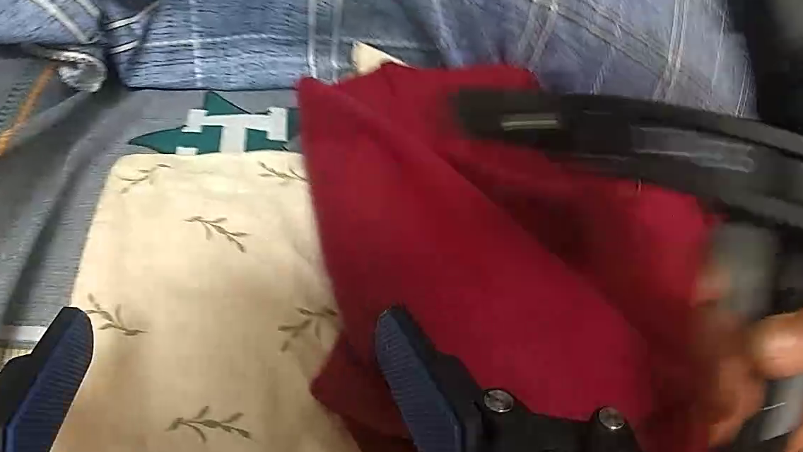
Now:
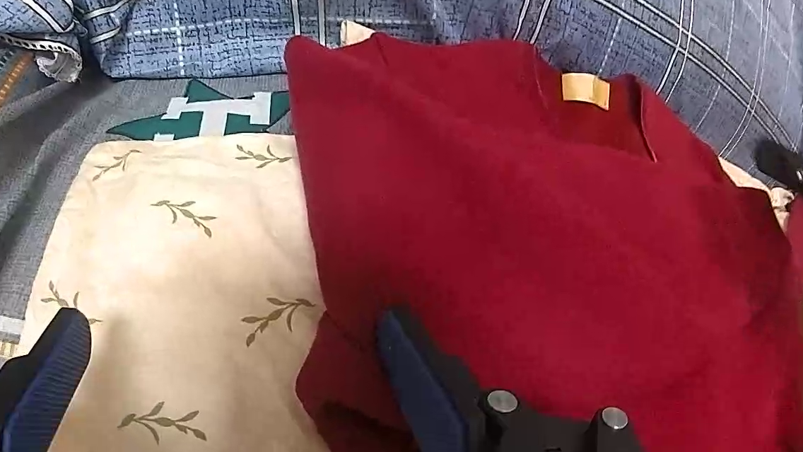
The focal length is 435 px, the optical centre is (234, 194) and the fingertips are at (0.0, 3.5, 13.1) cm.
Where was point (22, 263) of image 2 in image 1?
[56, 274]
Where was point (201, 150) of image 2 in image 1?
[226, 166]
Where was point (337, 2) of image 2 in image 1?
[351, 24]
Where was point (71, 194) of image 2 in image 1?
[101, 206]
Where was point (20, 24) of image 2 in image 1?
[46, 35]
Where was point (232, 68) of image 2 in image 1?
[247, 82]
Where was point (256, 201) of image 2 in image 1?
[282, 218]
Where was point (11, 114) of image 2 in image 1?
[39, 125]
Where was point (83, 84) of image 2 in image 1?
[102, 93]
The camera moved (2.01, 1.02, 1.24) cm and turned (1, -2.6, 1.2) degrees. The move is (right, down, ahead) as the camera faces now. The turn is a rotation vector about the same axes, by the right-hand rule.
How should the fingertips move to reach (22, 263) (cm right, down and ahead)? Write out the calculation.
Same point in image 1: (56, 274)
Lens distortion: too large to triangulate
Depth ≈ 16.3 cm
Right of the camera ≈ -8.8 cm
Down from the camera ≈ 2.8 cm
Offset = (right, down, depth) − fingertips = (-8.8, 2.8, 16.3) − (0.0, 3.5, 13.1) = (-8.8, -0.7, 3.2) cm
Between the fingers? no
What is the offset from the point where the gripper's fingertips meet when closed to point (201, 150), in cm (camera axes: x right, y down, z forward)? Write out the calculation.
Same point in image 1: (226, 166)
Lens distortion: small
Without the rotation = (226, 166) rotated by (-1, 2.6, -1.2) degrees = (245, 174)
Parallax in x = 245 − 201 = 44 px
Pixels from centre = 245 − 234 = 11 px
Depth = (focal length × move right − pixels from centre × move ahead) ÷ parallax = (435 × 2.01 − 11 × 1.24) ÷ 44 = (874.35 − 13.64) ÷ 44 = 860.71 ÷ 44 = 19.6 cm
Right of the camera = (x − centre x) × depth ÷ focal length = (201 − 234) × 19.6 ÷ 435 = -1.5 cm
Down from the camera = (y − centre y) × depth ÷ focal length = (150 − 194) × 19.6 ÷ 435 = -2.0 cm
Offset = (right, down, depth) − fingertips = (-1.5, -2.0, 19.6) − (0.0, 3.5, 13.1) = (-1.5, -5.5, 6.5) cm
Between the fingers? no
